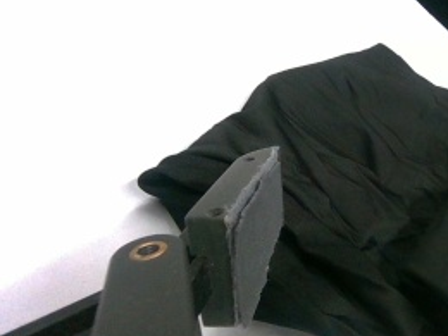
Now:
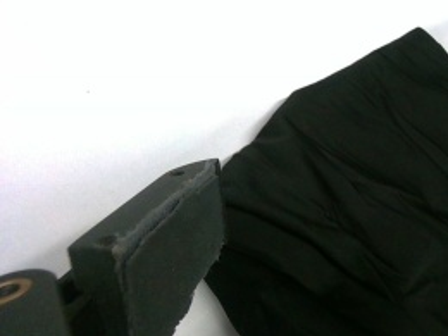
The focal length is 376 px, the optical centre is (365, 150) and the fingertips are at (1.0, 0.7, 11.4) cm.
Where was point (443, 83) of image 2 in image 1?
[403, 86]
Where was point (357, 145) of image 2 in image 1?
[326, 126]
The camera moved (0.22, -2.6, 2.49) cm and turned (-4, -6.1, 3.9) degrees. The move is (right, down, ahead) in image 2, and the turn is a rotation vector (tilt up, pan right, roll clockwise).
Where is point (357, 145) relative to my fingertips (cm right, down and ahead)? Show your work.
Match in image 1: (326, 126)
Lens distortion: small
With the camera's turn undone = (326, 126) rotated by (4, 6.1, -3.9) degrees = (364, 101)
Parallax in y = 101 − 145 = -44 px
Pixels from centre = 101 − 150 = -49 px
Depth = (focal length × move down − pixels from centre × move ahead) / parallax = (376 × (-2.6) − (-49) × 2.49) / (-44) = (-977.6 − (-122.01)) / (-44) = -855.59 / (-44) = 19.4 cm
Right of the camera = (x − centre x) × depth / focal length = (357 − 365) × 19.4 / 376 = -0.4 cm
Down from the camera = (y − centre y) × depth / focal length = (145 − 150) × 19.4 / 376 = -0.3 cm
From the fingertips = (right, down, depth) − fingertips = (-0.4, -0.3, 19.4) − (1.0, 0.7, 11.4) = (-1.4, -1.0, 8.0) cm
Between the fingers? no
